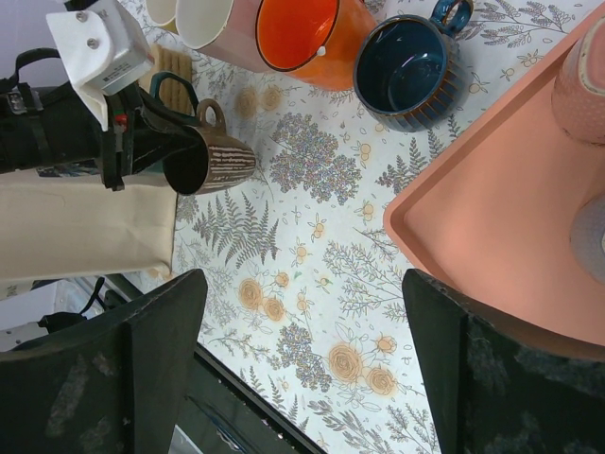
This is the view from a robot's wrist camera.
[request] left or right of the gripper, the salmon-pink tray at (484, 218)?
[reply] right
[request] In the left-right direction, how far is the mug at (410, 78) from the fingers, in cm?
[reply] right 9.7
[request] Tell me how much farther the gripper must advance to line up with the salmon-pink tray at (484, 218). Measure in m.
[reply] 0.115
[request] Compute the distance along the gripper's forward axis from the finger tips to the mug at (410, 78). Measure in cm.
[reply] 23.9
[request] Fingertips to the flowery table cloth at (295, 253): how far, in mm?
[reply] 273
